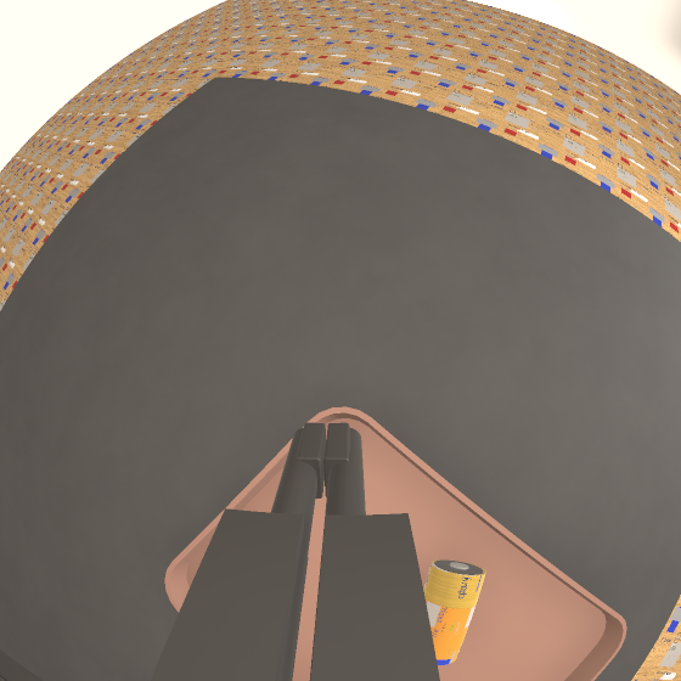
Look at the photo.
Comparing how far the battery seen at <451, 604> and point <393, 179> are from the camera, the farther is point <393, 179>.
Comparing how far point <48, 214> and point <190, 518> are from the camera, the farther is point <48, 214>.
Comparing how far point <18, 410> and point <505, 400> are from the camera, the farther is point <18, 410>.
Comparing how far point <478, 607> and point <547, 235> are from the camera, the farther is point <547, 235>.
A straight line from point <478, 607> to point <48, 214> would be 245.4 centimetres long.
